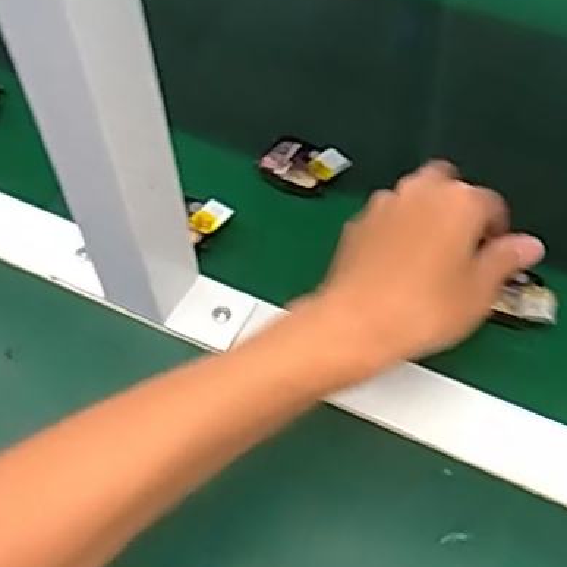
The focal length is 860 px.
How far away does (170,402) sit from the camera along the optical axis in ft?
1.16

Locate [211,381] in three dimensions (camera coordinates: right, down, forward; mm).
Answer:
(-29, 40, 361)

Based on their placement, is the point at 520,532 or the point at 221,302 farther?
the point at 221,302

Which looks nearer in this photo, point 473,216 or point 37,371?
point 473,216

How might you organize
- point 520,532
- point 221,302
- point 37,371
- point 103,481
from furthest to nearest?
point 37,371, point 221,302, point 520,532, point 103,481

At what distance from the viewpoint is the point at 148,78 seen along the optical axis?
1.246 ft

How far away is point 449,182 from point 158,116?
0.477 feet

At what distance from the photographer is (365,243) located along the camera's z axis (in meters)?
0.42

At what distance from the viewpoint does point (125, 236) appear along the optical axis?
43.2 centimetres

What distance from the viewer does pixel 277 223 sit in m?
0.53

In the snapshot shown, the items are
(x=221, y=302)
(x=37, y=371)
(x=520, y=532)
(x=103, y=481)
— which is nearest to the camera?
(x=103, y=481)

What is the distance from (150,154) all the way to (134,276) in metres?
0.08

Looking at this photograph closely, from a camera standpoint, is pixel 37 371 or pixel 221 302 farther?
pixel 37 371

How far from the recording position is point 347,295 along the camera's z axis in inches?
15.66

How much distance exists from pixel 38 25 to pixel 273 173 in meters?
0.23

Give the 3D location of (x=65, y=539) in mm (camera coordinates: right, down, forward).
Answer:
(-79, 92, 320)

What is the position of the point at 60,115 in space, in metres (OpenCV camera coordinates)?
(-0.093, -0.071, 0.365)

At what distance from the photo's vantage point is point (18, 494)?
1.046 feet

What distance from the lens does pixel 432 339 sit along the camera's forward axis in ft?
1.32

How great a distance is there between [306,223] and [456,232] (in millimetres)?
138

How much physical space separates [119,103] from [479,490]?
245 millimetres

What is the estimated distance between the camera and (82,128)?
0.37 meters

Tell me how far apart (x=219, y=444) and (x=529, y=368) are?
0.701ft
